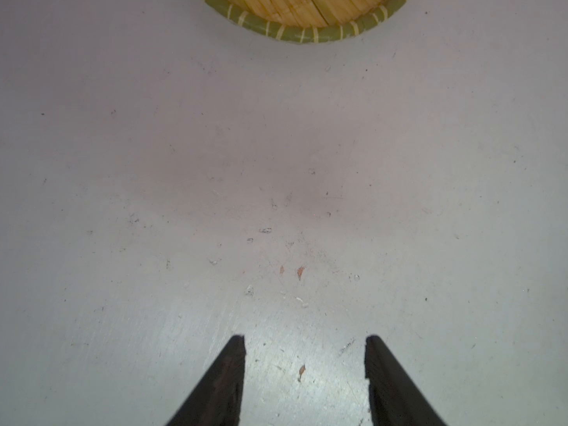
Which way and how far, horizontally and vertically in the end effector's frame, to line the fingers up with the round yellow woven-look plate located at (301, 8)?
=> left: 0.2 cm, then up: 11.5 cm
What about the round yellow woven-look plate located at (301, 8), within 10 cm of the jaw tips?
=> no
